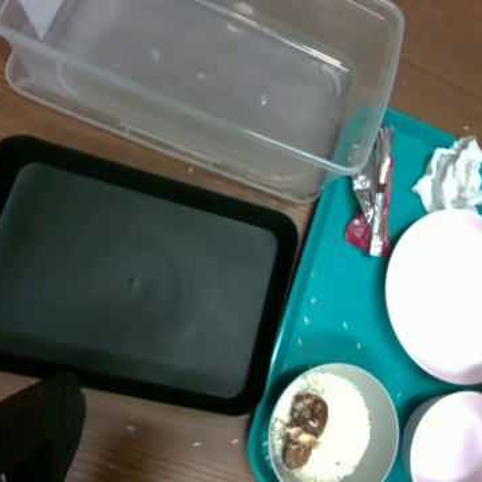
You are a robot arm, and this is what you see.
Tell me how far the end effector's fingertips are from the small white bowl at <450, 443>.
roughly 423 mm

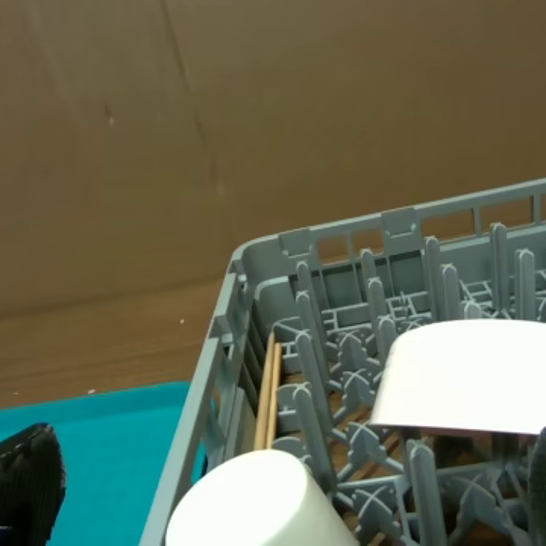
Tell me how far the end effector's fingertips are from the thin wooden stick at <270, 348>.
roughly 330 mm

